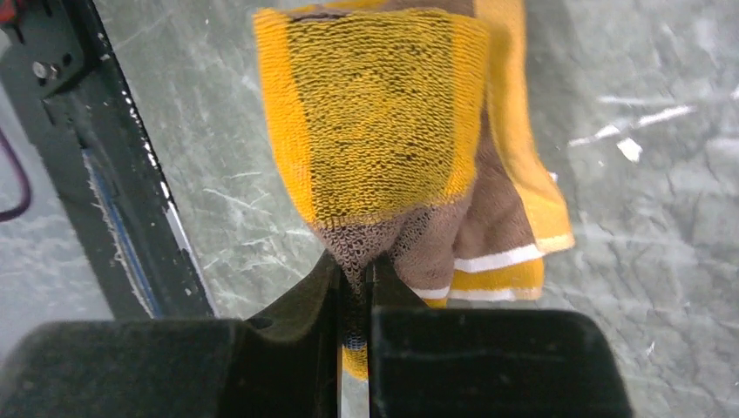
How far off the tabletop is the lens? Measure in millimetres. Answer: 173 mm
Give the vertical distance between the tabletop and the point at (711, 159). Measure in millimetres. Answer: 0 mm
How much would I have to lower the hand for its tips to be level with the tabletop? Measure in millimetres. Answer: 46 mm
